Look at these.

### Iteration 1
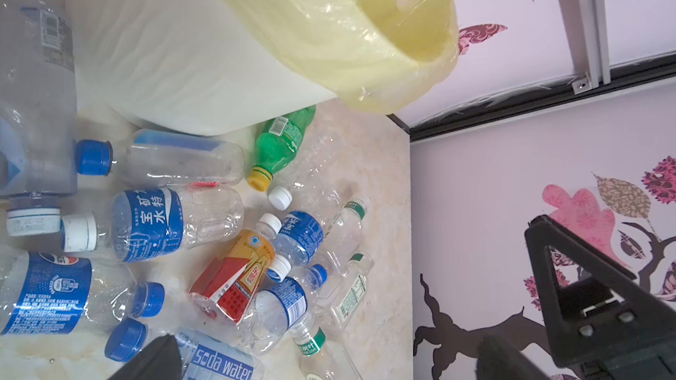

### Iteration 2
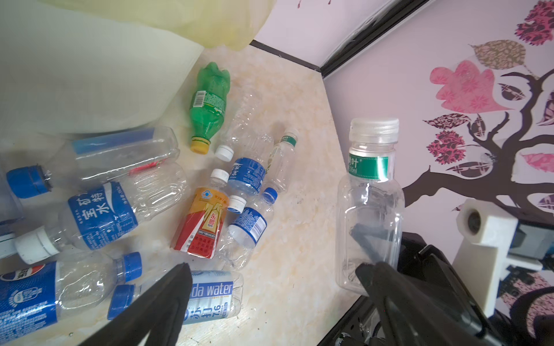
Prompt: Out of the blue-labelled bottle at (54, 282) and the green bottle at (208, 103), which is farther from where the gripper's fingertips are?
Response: the green bottle

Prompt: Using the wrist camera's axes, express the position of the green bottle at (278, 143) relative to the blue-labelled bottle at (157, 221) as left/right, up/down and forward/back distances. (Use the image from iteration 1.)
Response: 0.090 metres to the right, 0.082 metres up and 0.146 metres forward

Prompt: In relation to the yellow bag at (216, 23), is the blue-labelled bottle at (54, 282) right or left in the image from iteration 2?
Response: left

